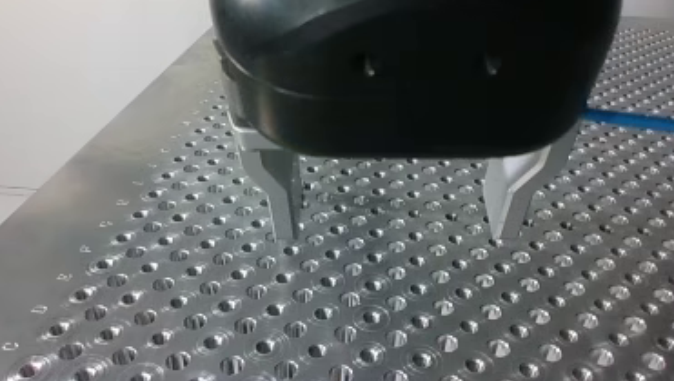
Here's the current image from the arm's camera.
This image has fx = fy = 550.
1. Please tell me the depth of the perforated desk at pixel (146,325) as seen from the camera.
21.9 cm
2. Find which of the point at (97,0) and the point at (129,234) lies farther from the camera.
The point at (97,0)
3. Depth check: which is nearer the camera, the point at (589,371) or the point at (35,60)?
The point at (589,371)
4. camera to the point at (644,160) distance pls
35.4 cm
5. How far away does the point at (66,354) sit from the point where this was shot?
20.6 cm
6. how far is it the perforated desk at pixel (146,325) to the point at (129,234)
6.4 cm
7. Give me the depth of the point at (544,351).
21.3 cm
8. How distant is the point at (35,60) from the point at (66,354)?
128.1 cm
